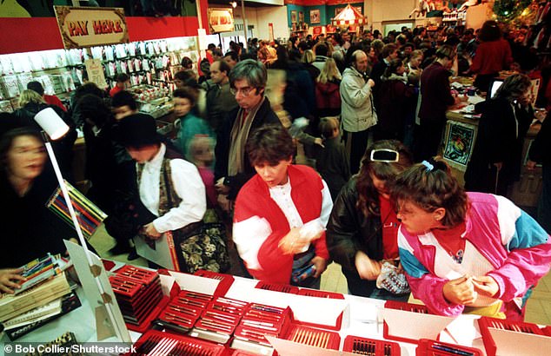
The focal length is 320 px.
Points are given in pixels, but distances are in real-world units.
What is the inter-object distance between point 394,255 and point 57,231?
6.84ft

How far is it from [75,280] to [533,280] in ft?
7.89

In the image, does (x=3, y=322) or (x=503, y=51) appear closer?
(x=3, y=322)

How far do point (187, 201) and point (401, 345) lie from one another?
1540 mm

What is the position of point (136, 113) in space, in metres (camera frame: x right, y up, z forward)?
(-1.03, 0.48, 2.40)

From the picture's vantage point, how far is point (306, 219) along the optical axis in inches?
78.4

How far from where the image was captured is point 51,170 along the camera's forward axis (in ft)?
6.51

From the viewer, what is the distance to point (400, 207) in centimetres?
146

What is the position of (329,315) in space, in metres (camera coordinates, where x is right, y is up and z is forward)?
(0.24, -0.61, 1.44)

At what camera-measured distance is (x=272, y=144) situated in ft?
5.97

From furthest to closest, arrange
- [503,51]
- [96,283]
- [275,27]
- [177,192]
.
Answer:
[275,27], [503,51], [177,192], [96,283]

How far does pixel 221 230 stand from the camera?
2436 mm

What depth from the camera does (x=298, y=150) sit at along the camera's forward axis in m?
3.78

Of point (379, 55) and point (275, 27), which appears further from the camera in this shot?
point (275, 27)

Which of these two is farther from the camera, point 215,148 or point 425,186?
point 215,148

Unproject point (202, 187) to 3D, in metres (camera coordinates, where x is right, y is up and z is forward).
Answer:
(-0.52, -0.07, 2.28)

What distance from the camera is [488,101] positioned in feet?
10.3

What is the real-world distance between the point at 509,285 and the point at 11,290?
2.42m

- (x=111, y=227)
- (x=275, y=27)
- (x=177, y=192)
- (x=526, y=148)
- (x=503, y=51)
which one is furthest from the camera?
(x=275, y=27)

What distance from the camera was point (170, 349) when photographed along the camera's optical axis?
134 centimetres

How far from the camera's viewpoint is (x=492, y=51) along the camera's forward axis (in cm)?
547

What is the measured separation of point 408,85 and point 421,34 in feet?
20.3

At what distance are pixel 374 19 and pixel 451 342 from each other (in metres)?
18.2
